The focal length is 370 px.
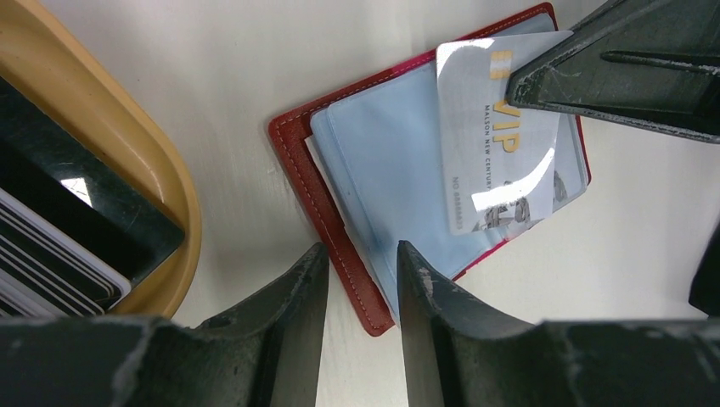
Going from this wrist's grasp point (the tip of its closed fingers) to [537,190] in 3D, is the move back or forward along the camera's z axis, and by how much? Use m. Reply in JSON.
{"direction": "forward", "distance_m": 0.032}

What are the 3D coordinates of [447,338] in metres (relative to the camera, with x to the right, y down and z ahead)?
(0.013, 0.022, 0.059)

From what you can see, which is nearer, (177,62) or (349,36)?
(177,62)

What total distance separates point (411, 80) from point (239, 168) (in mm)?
78

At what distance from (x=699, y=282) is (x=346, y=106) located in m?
0.32

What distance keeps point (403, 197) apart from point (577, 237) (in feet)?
0.43

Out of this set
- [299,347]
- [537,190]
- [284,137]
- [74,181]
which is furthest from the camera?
[537,190]

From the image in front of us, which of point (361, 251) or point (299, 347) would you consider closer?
point (299, 347)

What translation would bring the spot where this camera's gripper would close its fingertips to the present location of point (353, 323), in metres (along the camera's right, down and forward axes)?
(-0.003, 0.034, 0.014)

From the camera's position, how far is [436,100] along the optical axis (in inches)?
6.27

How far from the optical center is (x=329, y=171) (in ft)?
0.47

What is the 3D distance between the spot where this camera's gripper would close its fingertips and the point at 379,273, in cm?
1.6

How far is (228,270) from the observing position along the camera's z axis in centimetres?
13.8

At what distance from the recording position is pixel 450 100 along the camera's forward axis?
159 millimetres

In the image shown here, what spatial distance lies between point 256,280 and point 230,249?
1.6 cm

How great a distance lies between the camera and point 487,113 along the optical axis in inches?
6.44

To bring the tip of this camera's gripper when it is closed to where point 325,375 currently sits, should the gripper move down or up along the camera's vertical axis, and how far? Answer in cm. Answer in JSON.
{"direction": "down", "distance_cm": 5.6}

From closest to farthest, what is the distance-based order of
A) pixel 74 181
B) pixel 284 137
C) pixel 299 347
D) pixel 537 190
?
pixel 299 347, pixel 74 181, pixel 284 137, pixel 537 190

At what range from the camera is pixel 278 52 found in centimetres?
13.7

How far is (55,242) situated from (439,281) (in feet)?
0.32

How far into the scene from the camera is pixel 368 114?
147 mm

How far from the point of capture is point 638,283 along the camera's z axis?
0.838 ft

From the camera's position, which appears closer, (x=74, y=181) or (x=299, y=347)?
(x=299, y=347)

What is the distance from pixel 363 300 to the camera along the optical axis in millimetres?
160

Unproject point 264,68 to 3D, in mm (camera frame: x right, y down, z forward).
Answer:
(-38, -51, 136)

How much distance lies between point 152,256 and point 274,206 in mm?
45

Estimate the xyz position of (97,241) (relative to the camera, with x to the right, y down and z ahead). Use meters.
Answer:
(-0.077, 0.011, 0.105)
